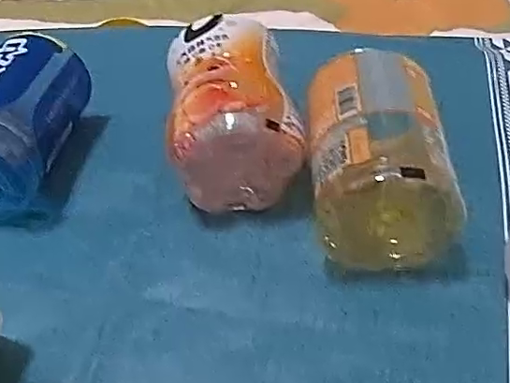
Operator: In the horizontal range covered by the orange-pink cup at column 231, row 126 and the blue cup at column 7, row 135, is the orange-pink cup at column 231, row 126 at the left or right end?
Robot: Right
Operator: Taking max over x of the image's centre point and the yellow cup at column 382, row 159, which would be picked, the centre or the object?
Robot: The object
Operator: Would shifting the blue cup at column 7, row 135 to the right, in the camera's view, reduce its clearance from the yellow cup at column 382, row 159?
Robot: Yes
